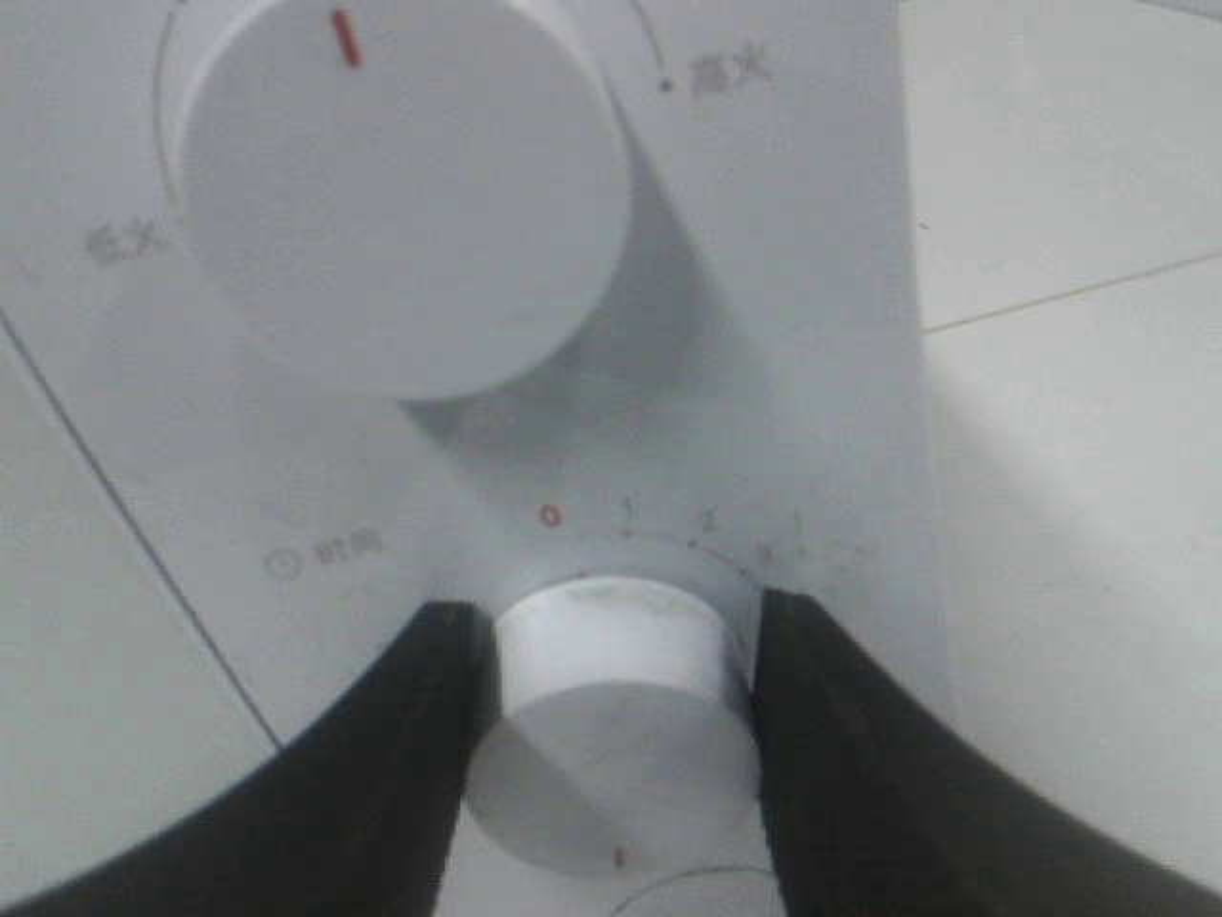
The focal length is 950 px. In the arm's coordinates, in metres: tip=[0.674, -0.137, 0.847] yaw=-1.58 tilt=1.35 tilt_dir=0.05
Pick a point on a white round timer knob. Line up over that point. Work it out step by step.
White round timer knob: at (602, 713)
Where the gripper would land: (611, 668)
Error right in the picture: about 0.001 m
Error up in the picture: about -0.012 m
Picture right, in the arm's axes = (cos(yaw), sin(yaw)) = (cos(-1.58), sin(-1.58)) = (-0.009, -1.000)
Picture up, in the arm's axes = (-sin(yaw), cos(yaw)) = (1.000, -0.009)
Move = error right * picture right + error up * picture up = 0.001 * (-0.009, -1.000) + (-0.012) * (1.000, -0.009) = (-0.012, -0.001) m
Goal = tip + move = (0.674, -0.137) + (-0.012, -0.001) = (0.662, -0.138) m
Length of the move = sqrt((-0.012)^2 + (-0.001)^2) = 0.012 m
Already lined up (within 0.02 m)? 0.012 < 0.02, so yes
